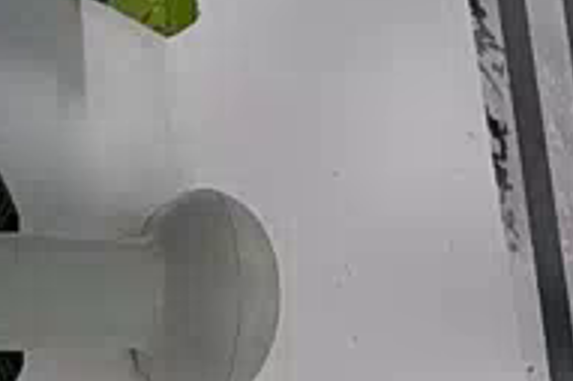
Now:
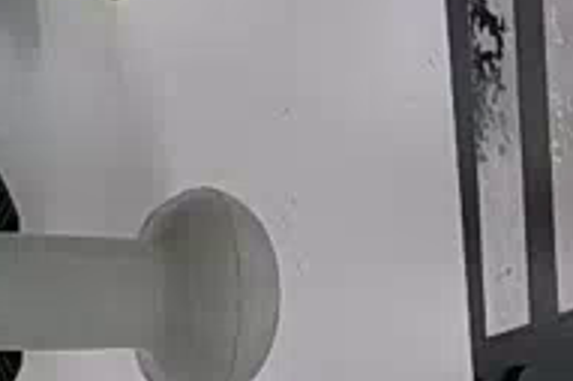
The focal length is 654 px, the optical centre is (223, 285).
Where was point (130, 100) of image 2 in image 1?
[177, 150]
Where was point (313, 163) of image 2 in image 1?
[362, 228]
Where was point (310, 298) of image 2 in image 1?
[366, 373]
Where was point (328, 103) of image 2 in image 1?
[374, 168]
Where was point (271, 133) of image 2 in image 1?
[319, 194]
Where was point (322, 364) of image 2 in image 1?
out of view
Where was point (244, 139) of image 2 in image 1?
[293, 198]
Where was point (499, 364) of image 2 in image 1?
out of view
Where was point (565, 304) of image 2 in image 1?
out of view
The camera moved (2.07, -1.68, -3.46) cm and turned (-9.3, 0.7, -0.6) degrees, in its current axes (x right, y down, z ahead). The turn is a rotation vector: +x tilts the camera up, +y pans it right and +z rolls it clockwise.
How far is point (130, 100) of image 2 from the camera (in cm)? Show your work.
In image 1: (177, 150)
Lens distortion: small
With the camera's turn undone = (177, 150) rotated by (9.3, -0.7, 0.6) degrees = (169, 34)
Disparity in y = 34 - 100 = -66 px
Pixels from centre = 34 - 285 = -251 px
Depth = (focal length * move down - pixels from centre * move ahead) / disparity = (654 * (-1.68) - (-251) * (-3.46)) / (-66) = (-1098.72 - 868.46) / (-66) = -1967.18 / (-66) = 29.8 cm
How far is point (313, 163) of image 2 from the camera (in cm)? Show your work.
In image 1: (362, 228)
Lens distortion: small
With the camera's turn undone = (362, 228) rotated by (9.3, -0.7, 0.6) degrees = (359, 120)
Disparity in x = 359 - 313 = 46 px
Pixels from centre = 359 - 223 = 136 px
Depth = (focal length * move right - pixels from centre * move ahead) / disparity = (654 * 2.07 - 136 * (-3.46)) / 46 = (1353.78 - (-470.56)) / 46 = 1824.34 / 46 = 39.7 cm
